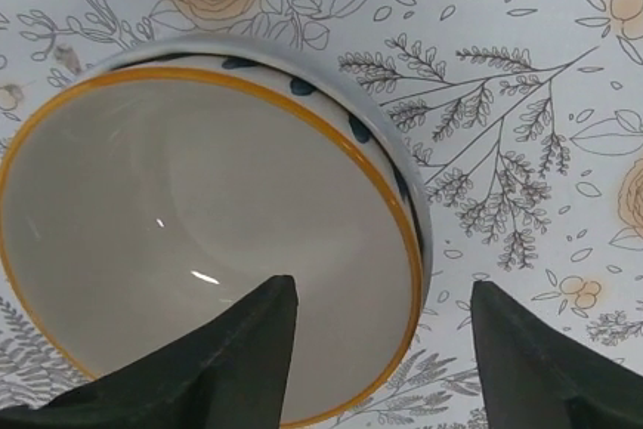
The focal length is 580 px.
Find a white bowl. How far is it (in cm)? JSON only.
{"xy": [178, 179], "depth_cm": 18.8}
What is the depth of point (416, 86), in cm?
20.1
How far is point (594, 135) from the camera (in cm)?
20.4
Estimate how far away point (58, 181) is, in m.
0.149
